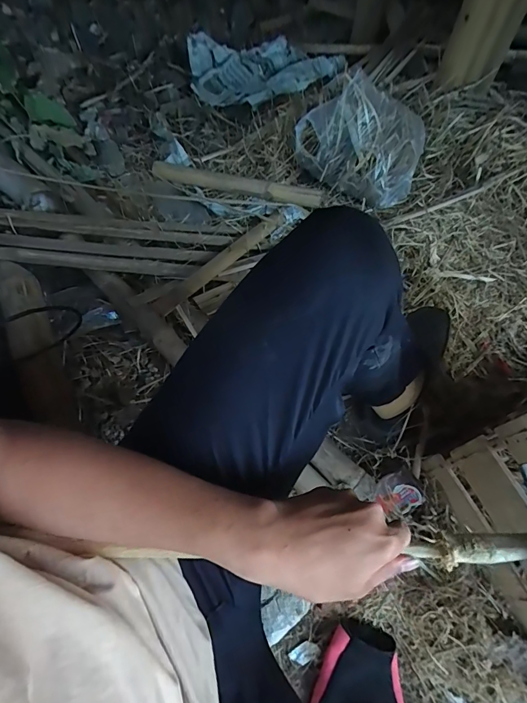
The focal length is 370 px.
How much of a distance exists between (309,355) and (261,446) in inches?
3.70

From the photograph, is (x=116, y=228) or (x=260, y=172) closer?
(x=116, y=228)

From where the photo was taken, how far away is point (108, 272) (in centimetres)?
76.9

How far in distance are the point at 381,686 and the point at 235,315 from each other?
55.4 centimetres

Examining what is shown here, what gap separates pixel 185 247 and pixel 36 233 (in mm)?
316

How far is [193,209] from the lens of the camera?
3.060 ft

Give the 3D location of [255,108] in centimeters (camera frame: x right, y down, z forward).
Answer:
(-2.5, -73.6, 112.8)

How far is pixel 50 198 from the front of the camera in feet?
2.732

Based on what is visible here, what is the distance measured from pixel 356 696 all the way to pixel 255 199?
973mm

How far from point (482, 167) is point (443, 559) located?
3.340ft

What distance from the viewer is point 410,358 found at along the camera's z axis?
53.8cm

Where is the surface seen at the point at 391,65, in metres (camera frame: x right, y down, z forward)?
(0.428, -0.954, 1.241)

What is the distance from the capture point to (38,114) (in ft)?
3.288

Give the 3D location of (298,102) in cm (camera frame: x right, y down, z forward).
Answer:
(8.8, -63.0, 94.2)

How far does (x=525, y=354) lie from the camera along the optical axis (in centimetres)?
80.8

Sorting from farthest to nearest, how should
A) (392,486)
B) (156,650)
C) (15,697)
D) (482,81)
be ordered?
(482,81), (392,486), (156,650), (15,697)

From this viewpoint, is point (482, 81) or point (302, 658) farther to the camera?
point (482, 81)

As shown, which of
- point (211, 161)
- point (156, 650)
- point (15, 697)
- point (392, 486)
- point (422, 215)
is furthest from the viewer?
point (211, 161)

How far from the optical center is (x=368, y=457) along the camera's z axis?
70.1 cm

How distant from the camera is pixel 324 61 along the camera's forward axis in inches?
47.68

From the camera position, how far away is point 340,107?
82.6 centimetres

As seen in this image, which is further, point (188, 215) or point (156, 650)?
point (188, 215)

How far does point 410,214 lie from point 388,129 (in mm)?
198
